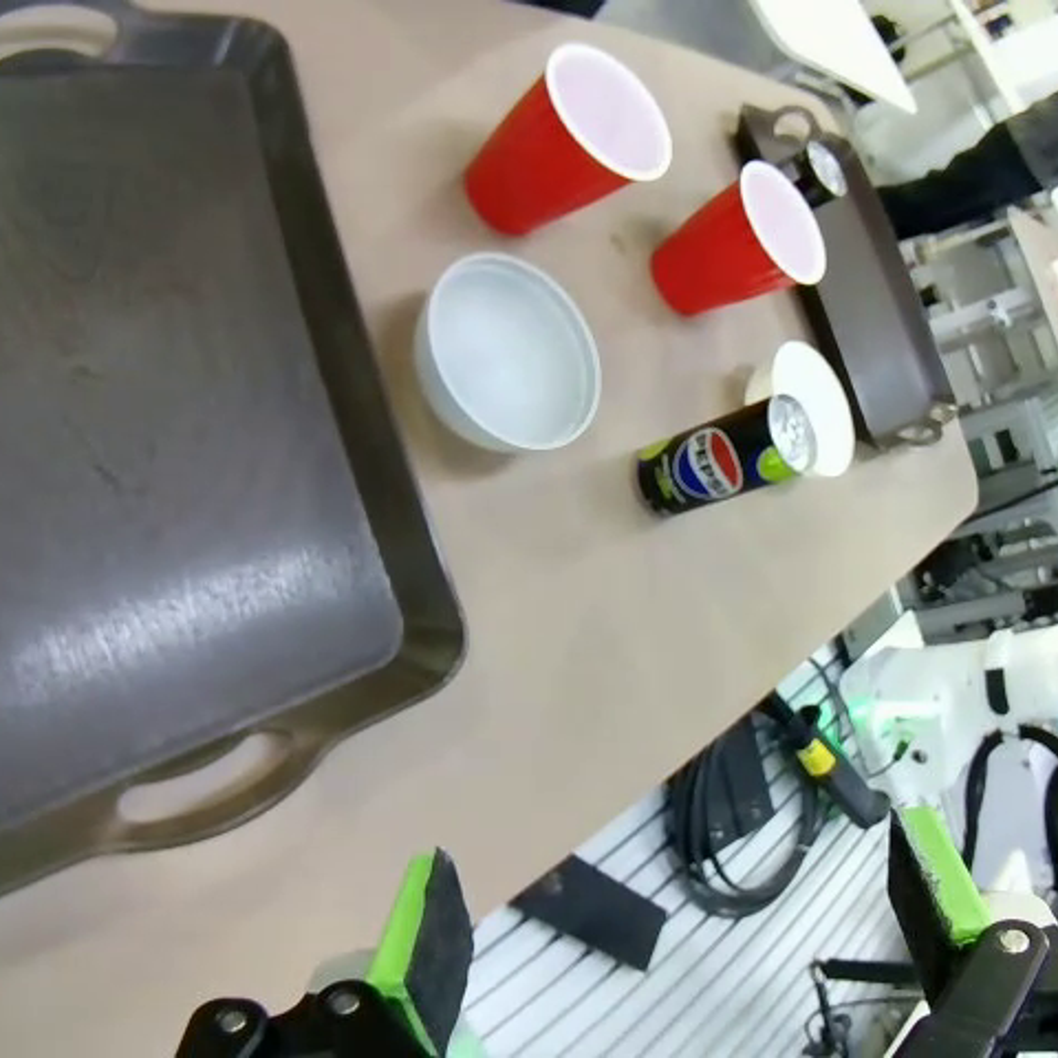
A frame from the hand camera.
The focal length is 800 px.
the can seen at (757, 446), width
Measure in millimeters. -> 48 mm
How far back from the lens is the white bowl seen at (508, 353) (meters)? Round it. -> 0.46 m
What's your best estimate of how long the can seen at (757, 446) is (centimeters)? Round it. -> 12 cm
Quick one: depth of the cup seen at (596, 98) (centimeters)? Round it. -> 45 cm
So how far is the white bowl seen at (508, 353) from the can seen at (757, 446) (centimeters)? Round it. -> 16 cm
